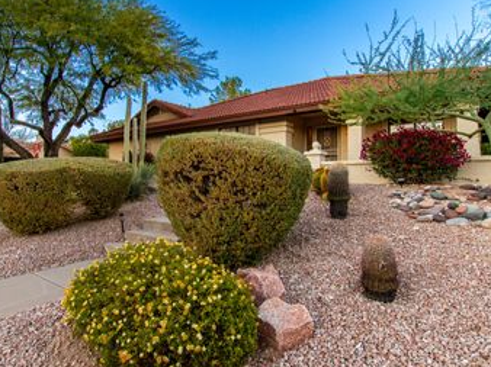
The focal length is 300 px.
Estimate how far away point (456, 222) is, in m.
4.58
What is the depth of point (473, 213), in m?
4.68
